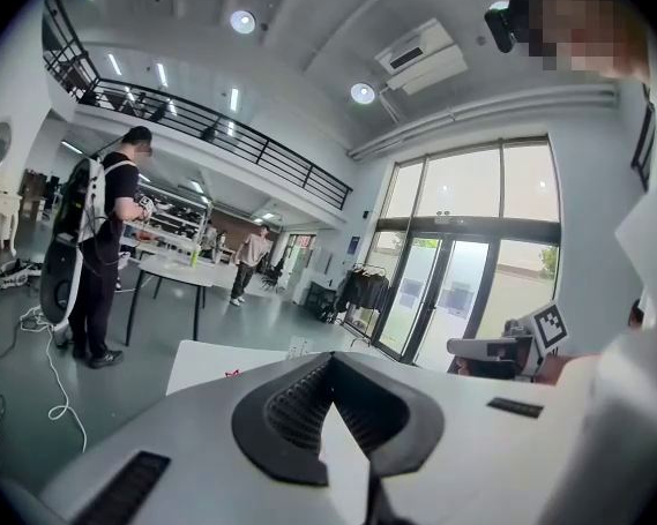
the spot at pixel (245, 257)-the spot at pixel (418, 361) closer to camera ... the spot at pixel (418, 361)
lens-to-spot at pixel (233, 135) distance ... 3.25 metres
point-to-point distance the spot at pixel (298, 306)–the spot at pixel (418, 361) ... 2.96 metres
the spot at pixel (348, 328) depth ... 3.73 metres
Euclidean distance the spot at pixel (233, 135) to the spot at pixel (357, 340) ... 5.26 metres
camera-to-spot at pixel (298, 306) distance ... 4.31 metres
